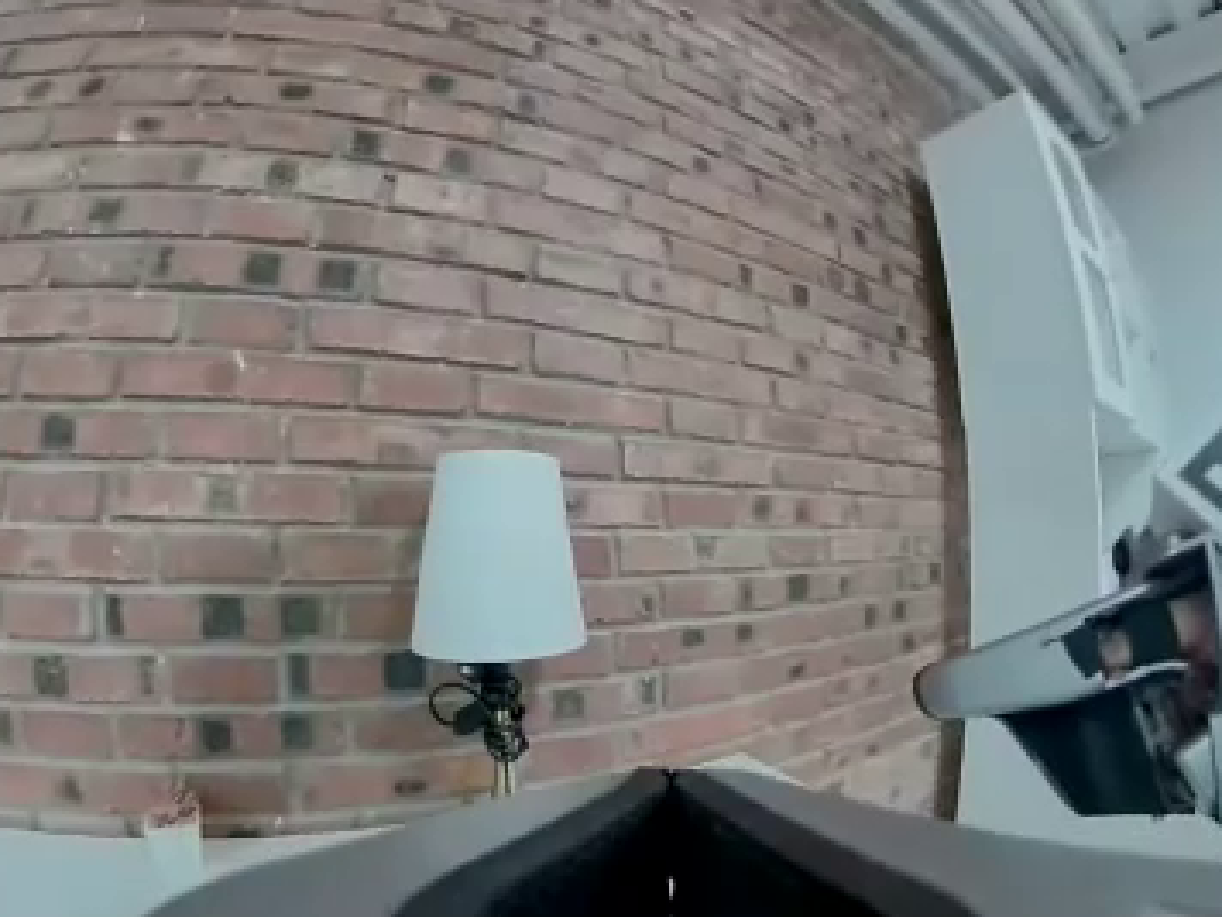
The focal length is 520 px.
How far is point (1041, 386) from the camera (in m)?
0.79
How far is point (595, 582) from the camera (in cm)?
60.6
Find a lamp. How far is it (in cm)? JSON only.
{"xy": [492, 561], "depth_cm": 40.5}
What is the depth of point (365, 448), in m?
0.48
